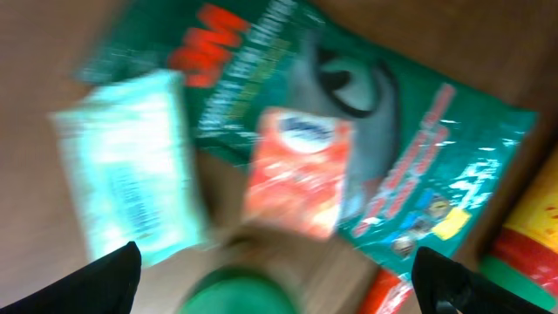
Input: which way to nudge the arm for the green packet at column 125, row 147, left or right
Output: Left
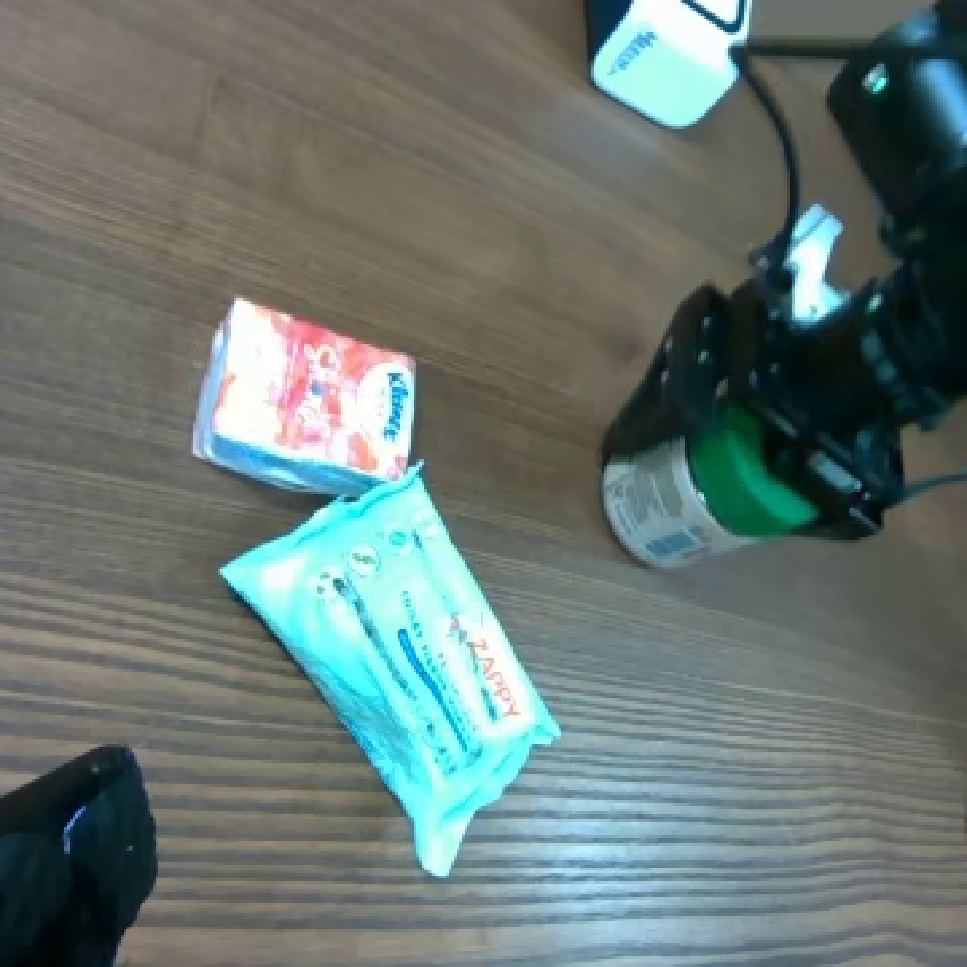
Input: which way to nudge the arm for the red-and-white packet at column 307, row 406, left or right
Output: Left
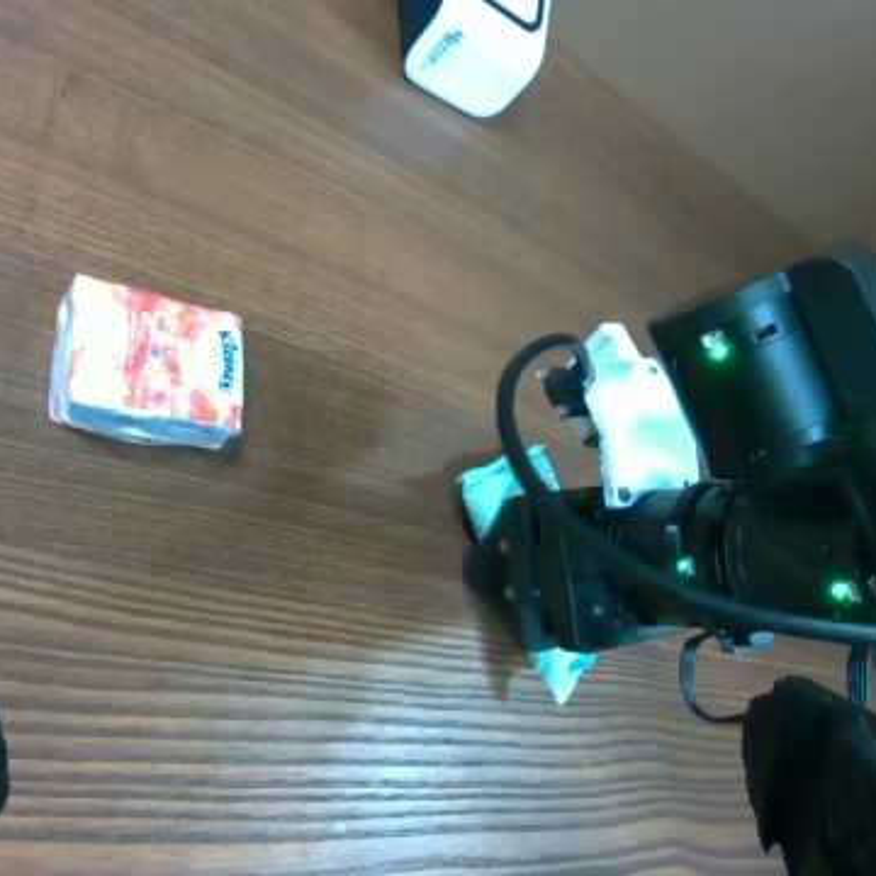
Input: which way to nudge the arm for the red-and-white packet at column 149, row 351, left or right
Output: Left
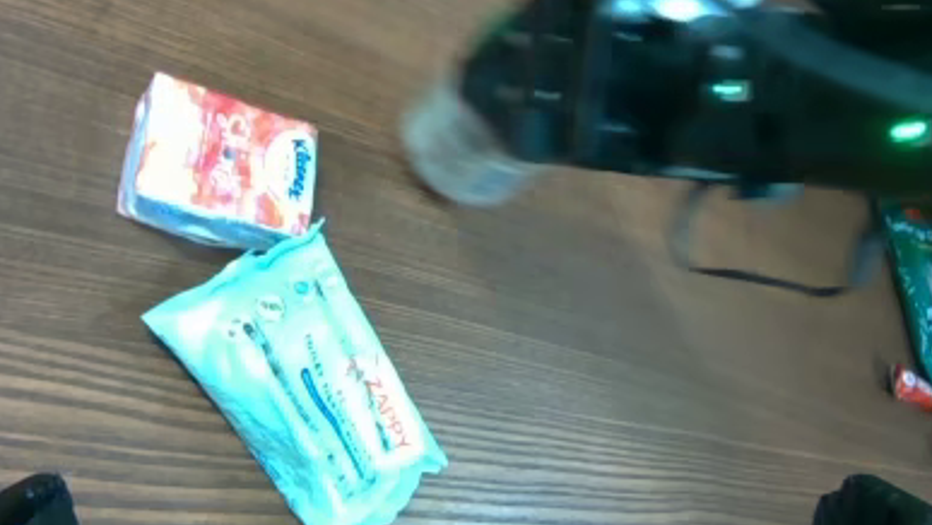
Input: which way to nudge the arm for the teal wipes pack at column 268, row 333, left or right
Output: Left
